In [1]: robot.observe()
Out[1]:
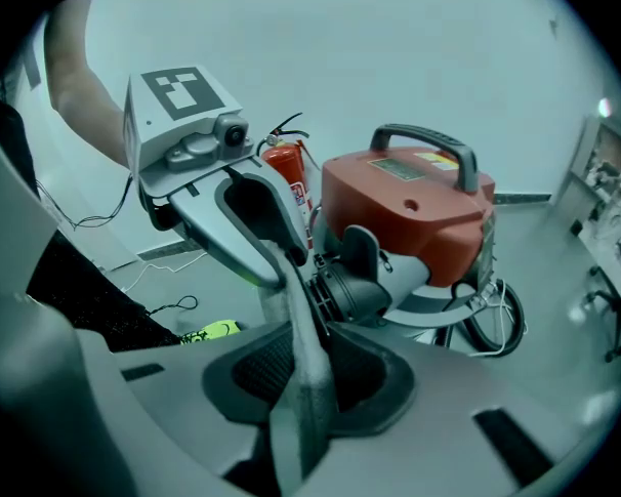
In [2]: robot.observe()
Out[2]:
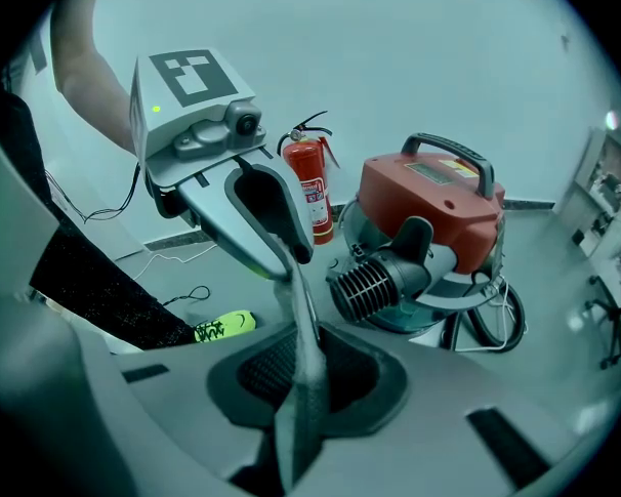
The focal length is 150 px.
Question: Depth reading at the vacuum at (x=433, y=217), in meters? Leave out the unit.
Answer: 0.12

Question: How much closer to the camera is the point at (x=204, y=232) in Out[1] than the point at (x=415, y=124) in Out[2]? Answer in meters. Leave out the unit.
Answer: 0.31

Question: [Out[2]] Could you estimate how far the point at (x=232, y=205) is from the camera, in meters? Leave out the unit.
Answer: 0.09

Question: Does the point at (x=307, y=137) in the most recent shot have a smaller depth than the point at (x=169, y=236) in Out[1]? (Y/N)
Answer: Y

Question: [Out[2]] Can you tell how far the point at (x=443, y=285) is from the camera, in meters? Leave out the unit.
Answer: 0.15

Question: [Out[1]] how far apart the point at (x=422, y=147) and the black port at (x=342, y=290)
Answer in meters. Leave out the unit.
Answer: 0.28

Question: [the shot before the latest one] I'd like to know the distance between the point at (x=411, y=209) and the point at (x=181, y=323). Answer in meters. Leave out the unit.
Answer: 0.84

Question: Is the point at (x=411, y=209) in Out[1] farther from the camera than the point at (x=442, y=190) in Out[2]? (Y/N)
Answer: N

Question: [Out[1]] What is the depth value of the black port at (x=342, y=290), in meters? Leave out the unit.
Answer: 0.12

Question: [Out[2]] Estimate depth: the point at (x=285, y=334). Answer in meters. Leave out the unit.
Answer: 0.09

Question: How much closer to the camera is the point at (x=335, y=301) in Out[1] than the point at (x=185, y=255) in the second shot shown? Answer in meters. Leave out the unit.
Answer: 0.68

